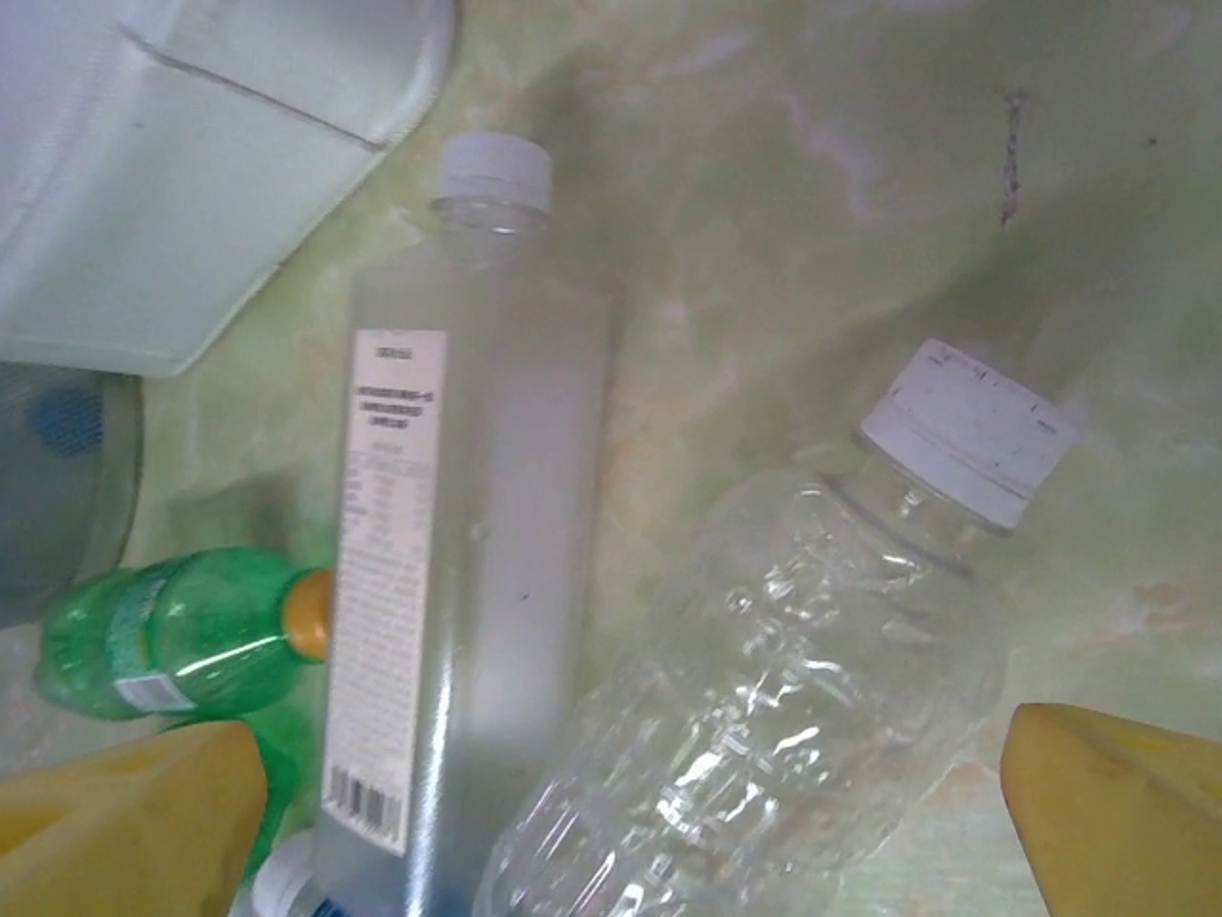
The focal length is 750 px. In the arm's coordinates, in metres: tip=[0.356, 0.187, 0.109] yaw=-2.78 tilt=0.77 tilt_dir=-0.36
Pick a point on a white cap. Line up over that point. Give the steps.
White cap: pixel (965, 428)
Going straight down, the gripper lands at: (772, 679)
Gap right in the picture ≈ 0.029 m
Gap up in the picture ≈ 0.041 m
Picture right, in the arm's axes = (cos(yaw), sin(yaw)) = (cos(-2.78), sin(-2.78)) = (-0.935, -0.354)
Picture up, in the arm's axes = (-sin(yaw), cos(yaw)) = (0.354, -0.935)
Move = gap right × picture right + gap up × picture up = 0.029 × (-0.935, -0.354) + 0.041 × (0.354, -0.935) = (-0.013, -0.049) m
New position = tip + move = (0.356, 0.187) + (-0.013, -0.049) = (0.343, 0.138) m
Distance to move = √((-0.013)² + (-0.049)²) = 0.051 m
Lined up to begin with (within 0.02 m)? 0.051 ≥ 0.02, so no
